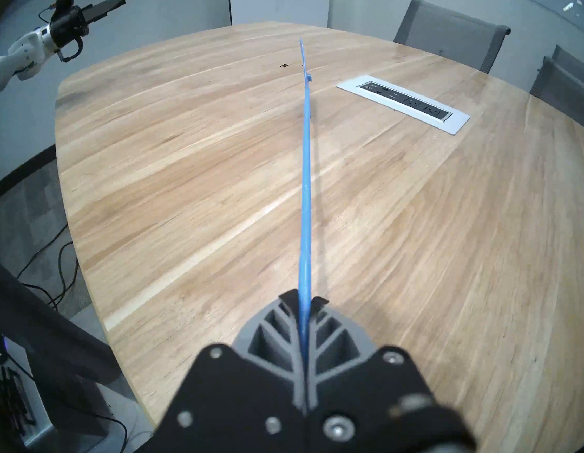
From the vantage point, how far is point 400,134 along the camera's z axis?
1.225ft

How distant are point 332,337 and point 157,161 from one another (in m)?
0.321

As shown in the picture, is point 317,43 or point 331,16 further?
point 331,16

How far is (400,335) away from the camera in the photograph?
17.8cm

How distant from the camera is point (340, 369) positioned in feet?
0.222

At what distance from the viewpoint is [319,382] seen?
6.5cm

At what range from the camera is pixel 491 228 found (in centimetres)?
25.1

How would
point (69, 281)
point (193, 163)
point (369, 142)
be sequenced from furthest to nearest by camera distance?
1. point (69, 281)
2. point (369, 142)
3. point (193, 163)

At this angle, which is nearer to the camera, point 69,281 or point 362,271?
point 362,271

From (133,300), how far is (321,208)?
0.625 feet

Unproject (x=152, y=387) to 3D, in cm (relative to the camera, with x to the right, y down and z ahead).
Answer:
(-9.5, 10.8, 15.3)

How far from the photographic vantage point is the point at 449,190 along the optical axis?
0.290m

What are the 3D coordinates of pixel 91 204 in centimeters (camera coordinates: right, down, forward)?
(-22.7, -2.6, 26.6)

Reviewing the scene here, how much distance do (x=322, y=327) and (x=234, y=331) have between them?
10.8cm

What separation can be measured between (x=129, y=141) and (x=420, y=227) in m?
0.404

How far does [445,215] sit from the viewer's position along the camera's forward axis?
26.2cm

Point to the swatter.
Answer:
(305, 182)

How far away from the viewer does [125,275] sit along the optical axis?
0.209m
